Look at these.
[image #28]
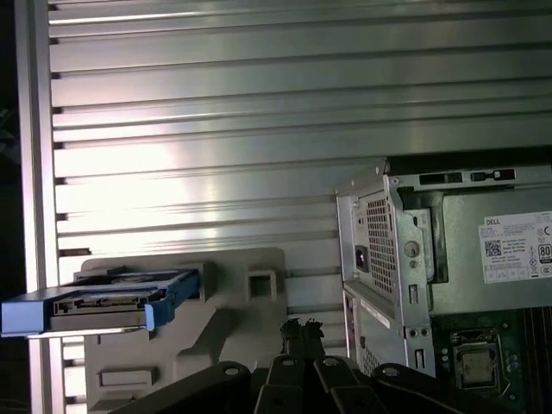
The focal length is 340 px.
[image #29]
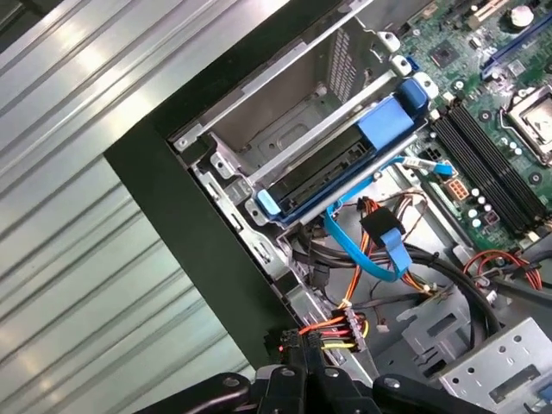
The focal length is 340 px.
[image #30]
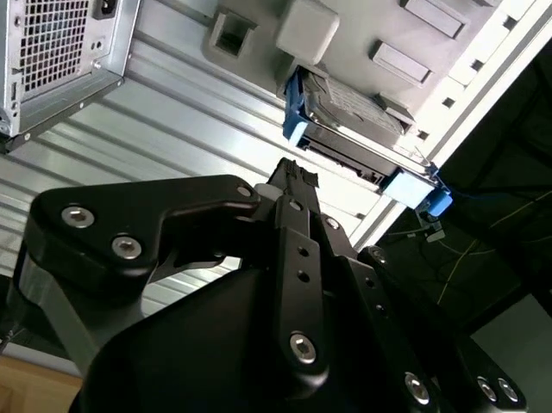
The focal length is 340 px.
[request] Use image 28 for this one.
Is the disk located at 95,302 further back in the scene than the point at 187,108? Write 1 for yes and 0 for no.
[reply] 0
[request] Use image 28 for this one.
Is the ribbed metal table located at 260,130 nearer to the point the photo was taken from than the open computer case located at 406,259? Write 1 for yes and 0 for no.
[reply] 0
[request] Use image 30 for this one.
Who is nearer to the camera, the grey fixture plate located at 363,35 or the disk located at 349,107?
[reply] the disk
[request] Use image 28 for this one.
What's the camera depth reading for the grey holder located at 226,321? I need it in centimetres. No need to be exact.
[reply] about 35 centimeters
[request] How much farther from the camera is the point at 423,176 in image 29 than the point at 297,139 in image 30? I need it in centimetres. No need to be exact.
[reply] 14 centimeters
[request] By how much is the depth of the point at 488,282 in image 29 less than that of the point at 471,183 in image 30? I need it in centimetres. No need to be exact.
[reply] 99 centimeters
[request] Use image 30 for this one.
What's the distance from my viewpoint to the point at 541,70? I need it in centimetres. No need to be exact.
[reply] about 105 centimeters
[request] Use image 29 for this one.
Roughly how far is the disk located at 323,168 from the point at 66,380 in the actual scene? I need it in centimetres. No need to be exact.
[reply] about 39 centimeters
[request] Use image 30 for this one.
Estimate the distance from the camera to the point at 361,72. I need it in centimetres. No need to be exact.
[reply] about 32 centimeters
